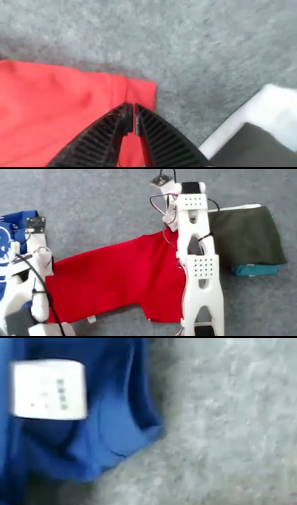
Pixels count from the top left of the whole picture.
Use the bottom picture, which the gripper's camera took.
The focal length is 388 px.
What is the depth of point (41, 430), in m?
0.109
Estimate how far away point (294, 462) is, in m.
0.121
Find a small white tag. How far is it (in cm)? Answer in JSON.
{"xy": [48, 390], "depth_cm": 8.7}
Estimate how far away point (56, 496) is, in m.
0.131
